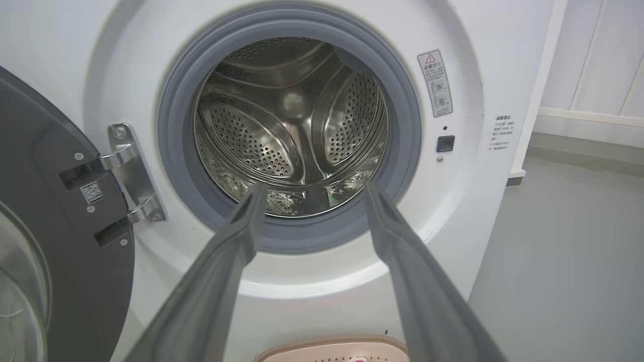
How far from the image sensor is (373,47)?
0.907 ft

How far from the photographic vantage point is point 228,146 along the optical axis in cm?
73.3

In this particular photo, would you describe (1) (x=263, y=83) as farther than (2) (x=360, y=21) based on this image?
Yes

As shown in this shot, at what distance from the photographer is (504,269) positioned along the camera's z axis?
0.709 metres

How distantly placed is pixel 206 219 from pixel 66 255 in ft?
0.501

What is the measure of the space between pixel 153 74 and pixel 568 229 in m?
1.233

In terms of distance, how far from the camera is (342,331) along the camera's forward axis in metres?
0.478

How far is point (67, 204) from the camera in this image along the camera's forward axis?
23.8 centimetres

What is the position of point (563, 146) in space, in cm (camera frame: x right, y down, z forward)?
(133.3, -14.9, 130.3)

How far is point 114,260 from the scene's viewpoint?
0.932 feet

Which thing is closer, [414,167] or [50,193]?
[50,193]

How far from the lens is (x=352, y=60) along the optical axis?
32.5 centimetres

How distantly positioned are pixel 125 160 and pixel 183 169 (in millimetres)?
64

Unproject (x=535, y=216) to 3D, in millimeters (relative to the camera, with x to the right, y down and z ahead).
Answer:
(800, 164, 898)

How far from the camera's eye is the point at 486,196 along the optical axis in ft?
1.182
